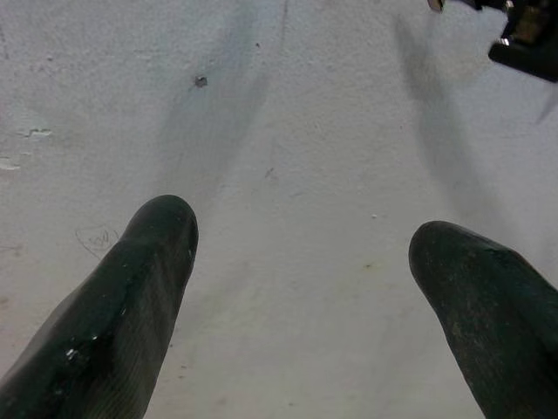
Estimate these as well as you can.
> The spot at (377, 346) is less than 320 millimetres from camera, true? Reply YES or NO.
NO
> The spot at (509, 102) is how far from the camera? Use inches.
11.2 inches
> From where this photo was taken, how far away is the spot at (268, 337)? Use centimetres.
37.9 centimetres
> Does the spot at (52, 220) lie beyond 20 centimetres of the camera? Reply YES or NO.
YES
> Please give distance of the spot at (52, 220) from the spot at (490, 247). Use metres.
0.283 metres
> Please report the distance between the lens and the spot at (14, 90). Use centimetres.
21.1 centimetres
